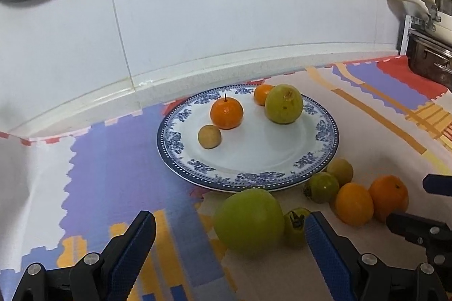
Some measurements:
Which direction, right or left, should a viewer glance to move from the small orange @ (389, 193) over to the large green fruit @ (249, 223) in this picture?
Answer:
left
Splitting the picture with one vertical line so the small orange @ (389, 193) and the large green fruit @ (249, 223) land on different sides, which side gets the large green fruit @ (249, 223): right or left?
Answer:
left
